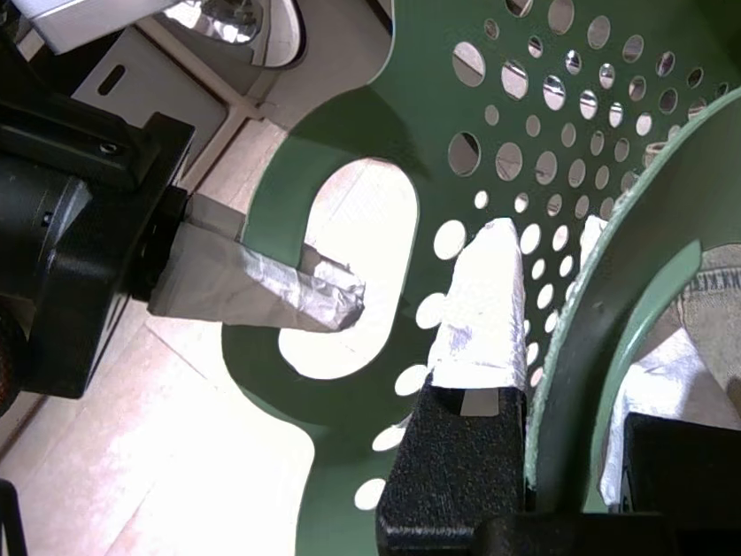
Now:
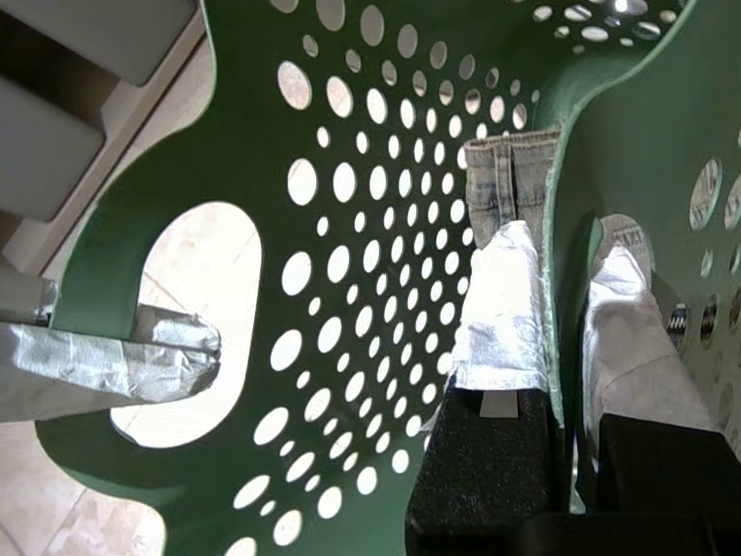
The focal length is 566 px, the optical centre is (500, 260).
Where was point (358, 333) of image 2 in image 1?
hidden
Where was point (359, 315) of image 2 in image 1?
hidden
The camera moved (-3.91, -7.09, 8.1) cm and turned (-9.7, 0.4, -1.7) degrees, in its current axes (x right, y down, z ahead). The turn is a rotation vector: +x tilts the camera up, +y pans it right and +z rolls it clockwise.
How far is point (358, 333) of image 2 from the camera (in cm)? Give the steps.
Same point in image 1: hidden, so can't triangulate
Depth ≈ 24.4 cm
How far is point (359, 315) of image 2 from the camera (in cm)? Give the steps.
Same point in image 1: hidden, so can't triangulate
Depth ≈ 24.2 cm
